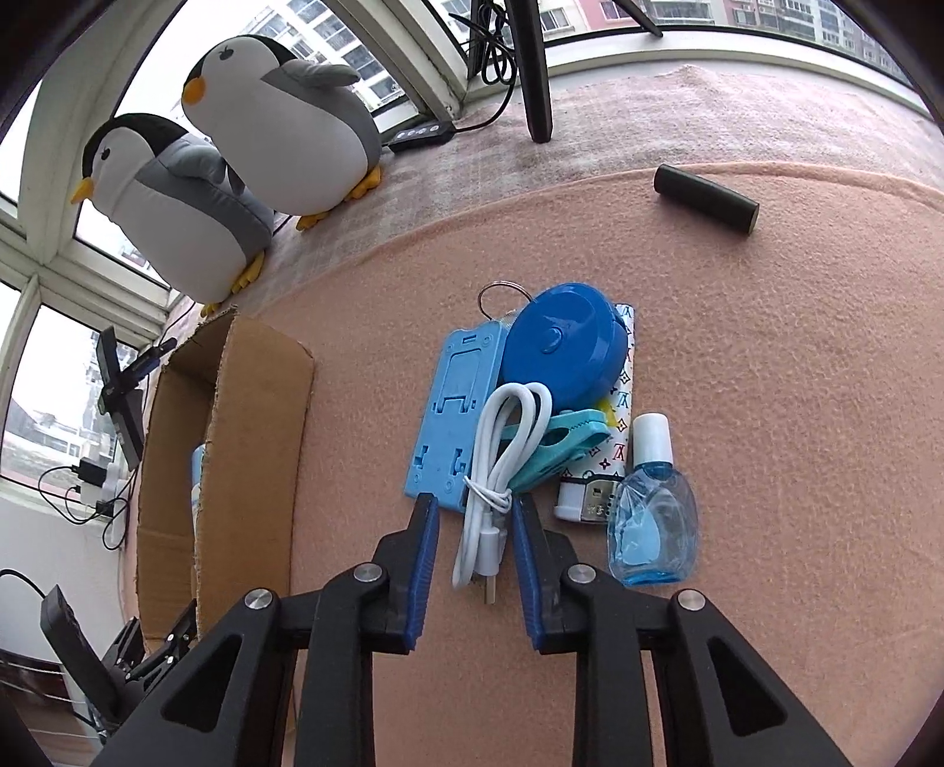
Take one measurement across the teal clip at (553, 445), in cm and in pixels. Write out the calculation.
Actual span ~ 3.2 cm
Opposite edges: (520, 468), (603, 413)
Apparent span = sqrt((603 - 520)**2 + (468 - 413)**2) = 100 px
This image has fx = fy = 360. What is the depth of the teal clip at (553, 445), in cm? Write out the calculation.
Distance = focal length * actual span / apparent span = 360 * 3.2 / 100 = 11.5 cm
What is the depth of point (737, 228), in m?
0.12
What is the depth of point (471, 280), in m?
0.18
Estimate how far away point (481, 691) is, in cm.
11.6
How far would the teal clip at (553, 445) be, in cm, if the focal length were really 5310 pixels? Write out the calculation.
Distance = focal length * actual span / apparent span = 5310 * 3.2 / 100 = 169.9 cm
